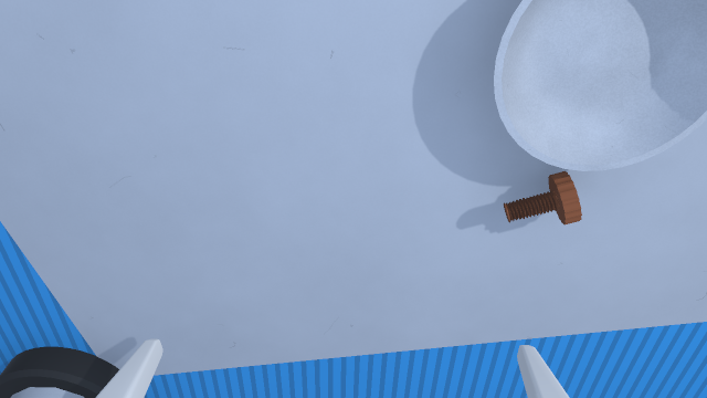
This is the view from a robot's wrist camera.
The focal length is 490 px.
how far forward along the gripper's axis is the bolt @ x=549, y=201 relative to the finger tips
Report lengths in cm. 10.6 centimetres
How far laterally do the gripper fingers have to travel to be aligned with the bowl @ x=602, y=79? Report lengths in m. 0.103 metres to the right
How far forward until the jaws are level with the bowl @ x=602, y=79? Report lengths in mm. 118 millimetres
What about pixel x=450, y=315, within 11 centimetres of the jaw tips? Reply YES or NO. NO
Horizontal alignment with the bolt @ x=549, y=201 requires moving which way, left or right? right
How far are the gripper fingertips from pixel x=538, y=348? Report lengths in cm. 22.0 centimetres
